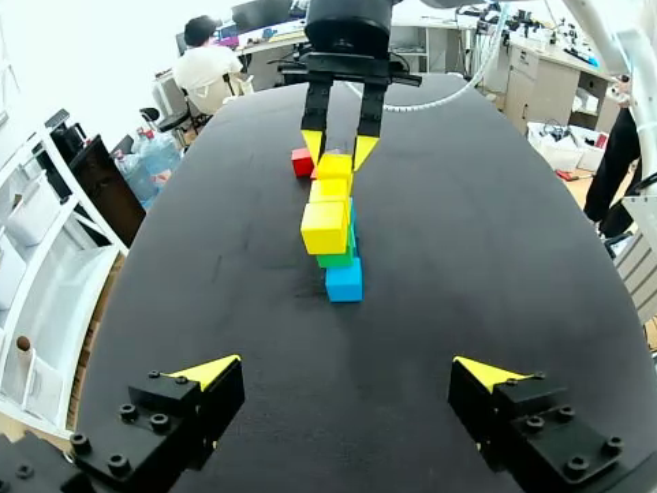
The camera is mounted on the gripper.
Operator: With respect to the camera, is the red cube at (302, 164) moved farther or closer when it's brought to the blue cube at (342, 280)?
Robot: closer
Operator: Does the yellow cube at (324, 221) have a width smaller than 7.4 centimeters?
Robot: Yes.
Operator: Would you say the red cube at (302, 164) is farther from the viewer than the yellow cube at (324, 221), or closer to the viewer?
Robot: farther
